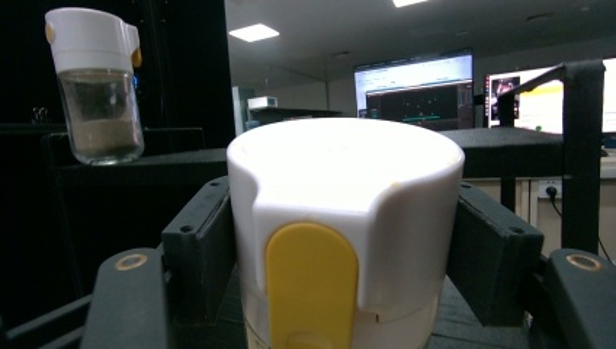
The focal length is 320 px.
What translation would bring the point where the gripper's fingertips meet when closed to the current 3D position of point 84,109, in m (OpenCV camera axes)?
(-0.179, -0.056, 0.127)

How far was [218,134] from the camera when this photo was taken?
141.1 centimetres

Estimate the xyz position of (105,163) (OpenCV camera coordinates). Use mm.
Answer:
(-164, -9, 255)

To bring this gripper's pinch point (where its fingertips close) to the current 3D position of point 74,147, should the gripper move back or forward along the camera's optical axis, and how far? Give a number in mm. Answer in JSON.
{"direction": "forward", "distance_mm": 137}

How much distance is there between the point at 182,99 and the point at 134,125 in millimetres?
1224

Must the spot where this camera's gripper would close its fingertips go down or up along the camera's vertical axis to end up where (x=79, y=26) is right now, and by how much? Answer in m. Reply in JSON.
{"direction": "up", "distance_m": 0.112}

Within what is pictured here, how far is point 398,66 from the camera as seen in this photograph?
4.550 metres

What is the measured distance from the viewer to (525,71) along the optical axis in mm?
1766

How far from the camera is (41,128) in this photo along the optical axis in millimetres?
879

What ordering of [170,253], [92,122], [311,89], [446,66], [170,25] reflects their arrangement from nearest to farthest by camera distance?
[170,253] < [92,122] < [170,25] < [446,66] < [311,89]

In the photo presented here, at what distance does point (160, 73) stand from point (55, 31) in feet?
3.961

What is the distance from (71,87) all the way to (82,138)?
3.8 cm

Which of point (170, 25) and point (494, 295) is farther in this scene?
point (170, 25)

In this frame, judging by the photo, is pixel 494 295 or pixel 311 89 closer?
pixel 494 295

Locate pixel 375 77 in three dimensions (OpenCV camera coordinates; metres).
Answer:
(0.996, -1.421, 4.633)

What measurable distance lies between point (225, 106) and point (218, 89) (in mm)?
80

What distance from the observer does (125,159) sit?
26.1 cm

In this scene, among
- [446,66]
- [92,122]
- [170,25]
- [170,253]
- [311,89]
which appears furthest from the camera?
[311,89]

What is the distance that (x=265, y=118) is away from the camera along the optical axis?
5.400 meters

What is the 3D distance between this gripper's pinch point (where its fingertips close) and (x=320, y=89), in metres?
6.753

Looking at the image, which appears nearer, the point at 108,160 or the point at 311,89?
the point at 108,160

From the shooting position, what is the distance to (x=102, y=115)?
244 millimetres

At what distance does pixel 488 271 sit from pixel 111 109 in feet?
0.892

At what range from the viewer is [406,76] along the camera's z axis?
4535 millimetres

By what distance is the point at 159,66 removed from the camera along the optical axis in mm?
1299

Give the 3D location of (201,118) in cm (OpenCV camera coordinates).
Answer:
(-47.1, -24.9, 139.8)

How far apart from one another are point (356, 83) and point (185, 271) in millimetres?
4892
